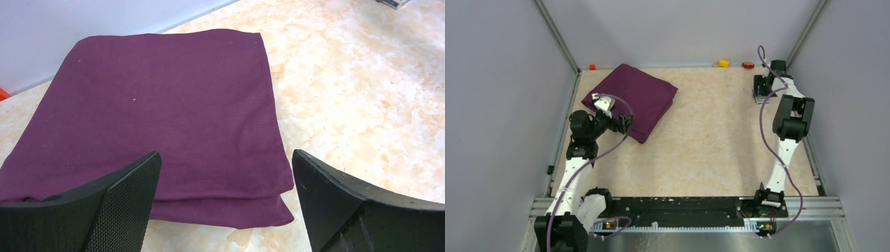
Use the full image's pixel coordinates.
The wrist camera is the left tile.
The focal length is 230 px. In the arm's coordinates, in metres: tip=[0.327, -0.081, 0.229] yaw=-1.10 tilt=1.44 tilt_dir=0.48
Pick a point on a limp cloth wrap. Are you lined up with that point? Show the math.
Limp cloth wrap: pixel (158, 100)
Where the gripper would land if lowered vertically: (233, 205)
Offset right in the image ≈ -0.119 m
Offset up in the image ≈ 0.166 m
Image right, in the arm's axes = (cos(yaw), sin(yaw)) = (cos(-1.10), sin(-1.10)) = (0.454, -0.891)
Image up, in the arm's axes = (-sin(yaw), cos(yaw)) = (0.891, 0.454)
Move = offset right · image right + offset up · image up = -0.119 · (0.454, -0.891) + 0.166 · (0.891, 0.454) = (0.094, 0.181) m
New position = tip + move = (0.327, -0.081) + (0.094, 0.181) = (0.421, 0.100) m
Length of the move = √(0.094² + 0.181²) = 0.204 m
Lined up (within 0.02 m)? 0.204 ≥ 0.02, so no
